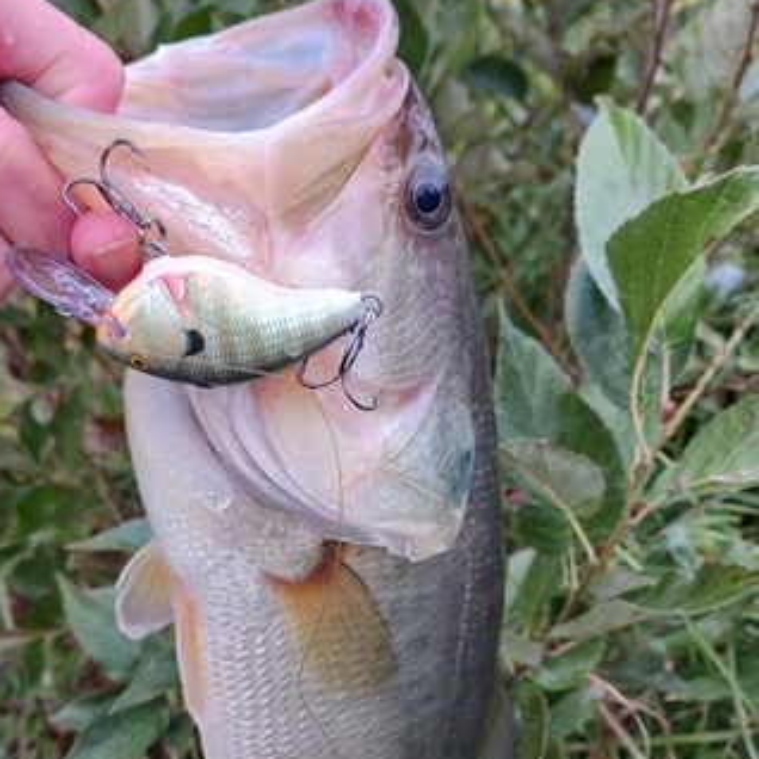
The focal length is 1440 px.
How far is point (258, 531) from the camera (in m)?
0.380
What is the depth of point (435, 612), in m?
0.394
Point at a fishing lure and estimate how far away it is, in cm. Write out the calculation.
Location: (199, 311)
Opposite edges: (8, 258), (356, 354)
Span in the image = sqrt((356 - 8)**2 + (354 - 258)**2) = 361 px
Physical span ~ 8.1 cm
Distance from the camera = focal length * physical span / span in the image = 1440 * 8.1 / 361 = 32.3 cm
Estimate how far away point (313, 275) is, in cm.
34.4
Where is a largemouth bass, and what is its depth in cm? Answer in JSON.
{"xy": [318, 502], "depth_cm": 36.9}
